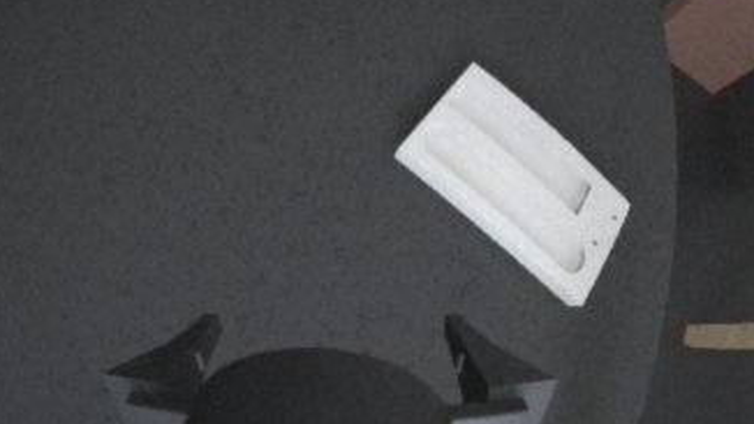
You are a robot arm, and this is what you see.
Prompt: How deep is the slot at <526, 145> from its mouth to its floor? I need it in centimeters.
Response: 1.0 centimetres

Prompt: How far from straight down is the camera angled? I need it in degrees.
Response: 16 degrees

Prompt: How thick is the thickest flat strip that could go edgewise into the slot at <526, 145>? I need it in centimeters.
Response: 4.0 centimetres

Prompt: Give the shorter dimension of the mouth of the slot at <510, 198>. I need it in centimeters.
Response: 3.4 centimetres

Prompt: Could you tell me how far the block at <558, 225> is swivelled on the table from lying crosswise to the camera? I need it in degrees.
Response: 38 degrees

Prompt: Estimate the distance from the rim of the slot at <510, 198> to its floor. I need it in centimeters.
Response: 0.8 centimetres

